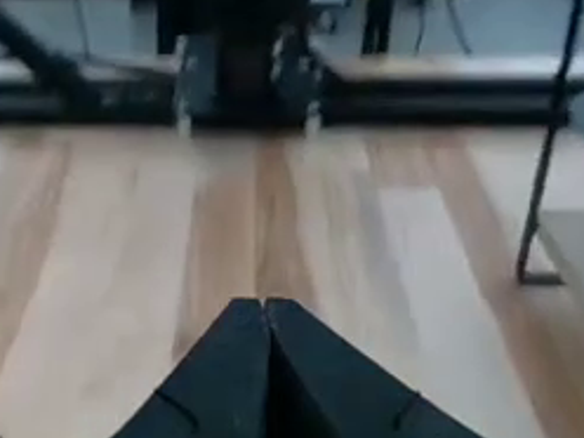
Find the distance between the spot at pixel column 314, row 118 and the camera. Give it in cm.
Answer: 63.6
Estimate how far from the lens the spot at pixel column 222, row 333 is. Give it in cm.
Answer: 9.2
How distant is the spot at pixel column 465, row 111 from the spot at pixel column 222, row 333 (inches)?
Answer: 23.7
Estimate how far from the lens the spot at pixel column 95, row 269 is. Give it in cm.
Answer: 46.4
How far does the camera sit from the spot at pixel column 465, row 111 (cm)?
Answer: 66.4
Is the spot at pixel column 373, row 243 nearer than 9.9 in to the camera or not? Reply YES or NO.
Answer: NO
